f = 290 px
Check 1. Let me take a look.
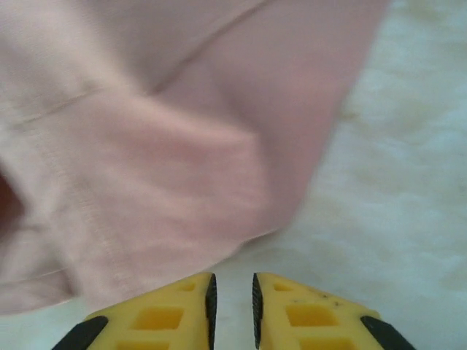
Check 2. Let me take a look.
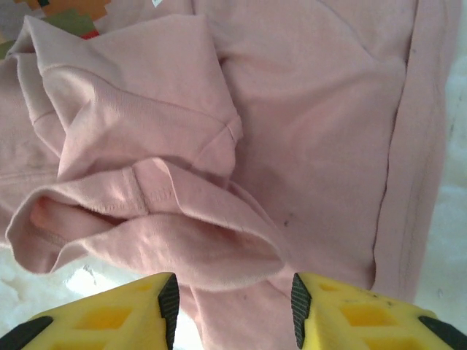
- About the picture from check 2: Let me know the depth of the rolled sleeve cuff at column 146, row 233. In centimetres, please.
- 15.4 centimetres
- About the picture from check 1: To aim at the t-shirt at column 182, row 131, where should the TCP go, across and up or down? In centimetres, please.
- 3.5 centimetres left / 1.6 centimetres up
